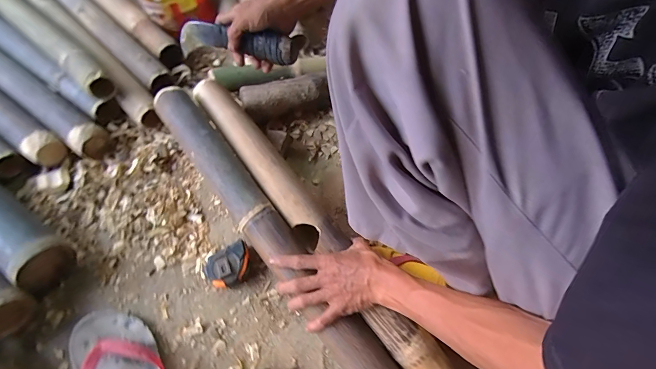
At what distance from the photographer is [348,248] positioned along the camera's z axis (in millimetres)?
482

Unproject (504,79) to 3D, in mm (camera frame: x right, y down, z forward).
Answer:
(85, -51, 168)

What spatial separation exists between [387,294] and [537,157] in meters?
0.272

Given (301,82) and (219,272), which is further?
(301,82)

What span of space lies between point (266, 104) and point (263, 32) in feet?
0.448

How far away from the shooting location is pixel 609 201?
0.186 metres

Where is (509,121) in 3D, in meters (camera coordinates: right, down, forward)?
(0.091, -0.032, 0.174)

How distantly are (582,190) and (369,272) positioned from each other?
280 mm

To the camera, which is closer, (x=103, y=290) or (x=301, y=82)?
(x=103, y=290)

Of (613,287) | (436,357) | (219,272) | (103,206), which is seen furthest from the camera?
(103,206)

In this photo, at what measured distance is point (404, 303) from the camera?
38.2 cm

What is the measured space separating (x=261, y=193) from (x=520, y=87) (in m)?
0.396

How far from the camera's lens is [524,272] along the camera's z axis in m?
0.232

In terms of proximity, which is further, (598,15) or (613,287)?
(598,15)

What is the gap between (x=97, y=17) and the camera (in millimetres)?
645

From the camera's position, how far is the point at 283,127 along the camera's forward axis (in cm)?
64.3

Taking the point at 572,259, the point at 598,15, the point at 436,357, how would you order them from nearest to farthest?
the point at 598,15
the point at 572,259
the point at 436,357

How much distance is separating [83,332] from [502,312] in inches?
21.01

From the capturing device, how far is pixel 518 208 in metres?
0.192

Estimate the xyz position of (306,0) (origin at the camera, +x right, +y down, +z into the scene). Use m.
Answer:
(-0.029, -0.246, 0.463)

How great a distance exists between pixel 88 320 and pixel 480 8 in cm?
59.4

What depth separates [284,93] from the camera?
0.610m

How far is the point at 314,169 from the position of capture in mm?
628
